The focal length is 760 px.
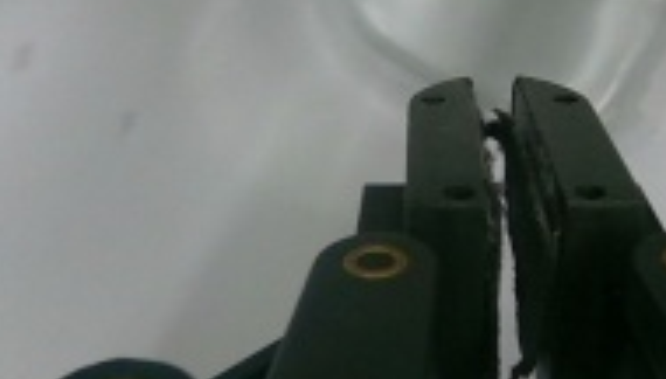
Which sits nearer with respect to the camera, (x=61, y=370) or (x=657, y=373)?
(x=657, y=373)

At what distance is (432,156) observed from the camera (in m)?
0.094

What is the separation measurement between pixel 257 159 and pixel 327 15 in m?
0.032

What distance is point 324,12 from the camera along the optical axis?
0.151m

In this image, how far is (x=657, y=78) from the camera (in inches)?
6.03

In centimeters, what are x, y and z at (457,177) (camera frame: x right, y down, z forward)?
(1.5, -0.1, 8.9)

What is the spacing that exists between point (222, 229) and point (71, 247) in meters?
0.026

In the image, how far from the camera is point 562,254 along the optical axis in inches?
3.15

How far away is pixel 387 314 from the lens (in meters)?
0.070

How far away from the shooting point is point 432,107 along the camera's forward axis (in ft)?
0.360

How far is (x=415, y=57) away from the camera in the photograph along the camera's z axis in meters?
0.150

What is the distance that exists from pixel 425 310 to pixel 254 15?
0.096 m

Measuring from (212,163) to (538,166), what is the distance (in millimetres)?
70

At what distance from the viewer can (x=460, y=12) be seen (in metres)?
0.151

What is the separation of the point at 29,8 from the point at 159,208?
0.149 feet

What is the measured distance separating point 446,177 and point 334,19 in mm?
71

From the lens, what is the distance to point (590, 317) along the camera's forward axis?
0.081 m

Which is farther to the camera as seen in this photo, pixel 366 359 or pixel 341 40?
pixel 341 40

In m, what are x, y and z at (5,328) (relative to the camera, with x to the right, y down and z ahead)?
(-0.054, 0.023, 0.137)

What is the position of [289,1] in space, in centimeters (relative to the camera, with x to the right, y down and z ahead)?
(-0.8, -3.7, 15.1)

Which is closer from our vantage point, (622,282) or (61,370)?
(622,282)
